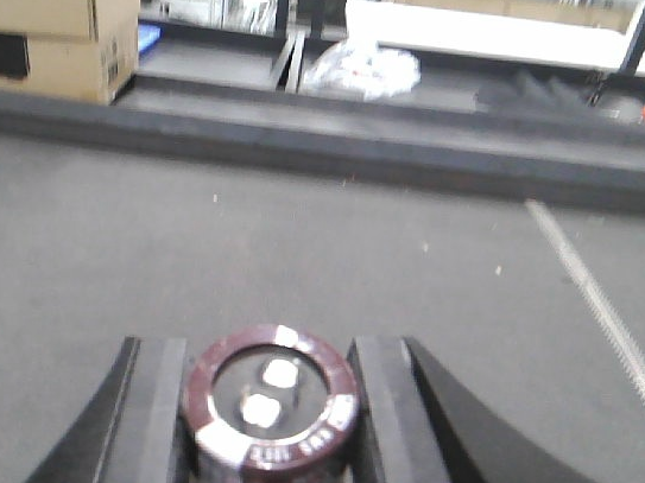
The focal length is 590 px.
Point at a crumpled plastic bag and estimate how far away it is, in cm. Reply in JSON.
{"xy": [365, 68], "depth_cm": 156.8}
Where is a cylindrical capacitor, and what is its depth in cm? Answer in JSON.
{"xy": [270, 411], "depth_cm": 9.5}
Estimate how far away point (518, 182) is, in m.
0.915
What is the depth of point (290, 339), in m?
0.106
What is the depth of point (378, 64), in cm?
157.1
